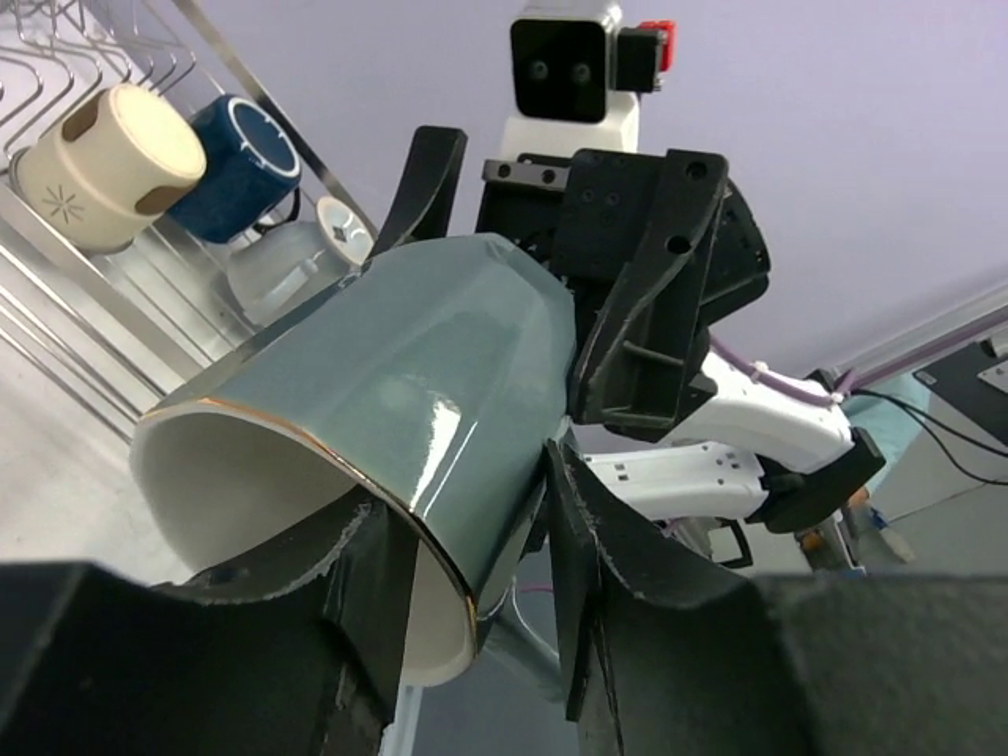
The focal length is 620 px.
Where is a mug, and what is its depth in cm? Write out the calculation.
Position in the image: (411, 385)
Edges: (242, 347), (532, 502)
Size in the image = √((532 - 242)² + (502 - 347)²) = 329 px
True size ≈ 7.2 cm
Distance from the camera = focal length × true size / size in the image = 620 × 7.2 / 329 = 13.6 cm
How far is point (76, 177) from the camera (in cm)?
35.2
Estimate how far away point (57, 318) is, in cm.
37.7
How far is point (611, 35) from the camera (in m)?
0.237
